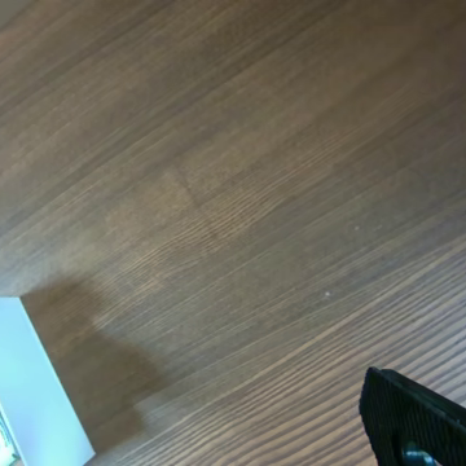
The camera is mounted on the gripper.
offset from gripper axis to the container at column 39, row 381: Left: 13.0 centimeters / down: 23.2 centimeters.
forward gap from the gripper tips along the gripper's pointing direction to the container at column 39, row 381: 23.9 centimeters.
